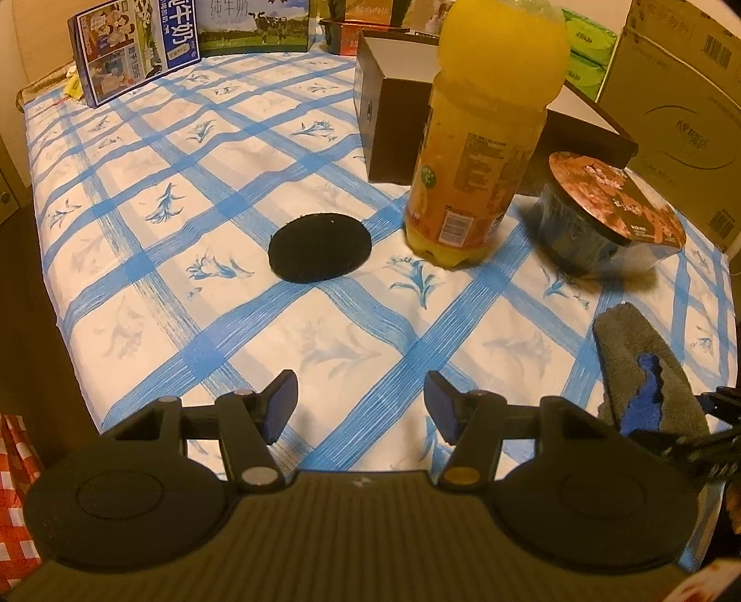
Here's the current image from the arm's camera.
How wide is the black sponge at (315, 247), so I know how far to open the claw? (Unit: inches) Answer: 3.5 inches
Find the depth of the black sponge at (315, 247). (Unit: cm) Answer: 28.7 centimetres
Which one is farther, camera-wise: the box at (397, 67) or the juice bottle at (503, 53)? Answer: the box
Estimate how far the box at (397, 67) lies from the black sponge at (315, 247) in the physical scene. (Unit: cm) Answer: 36.6 centimetres
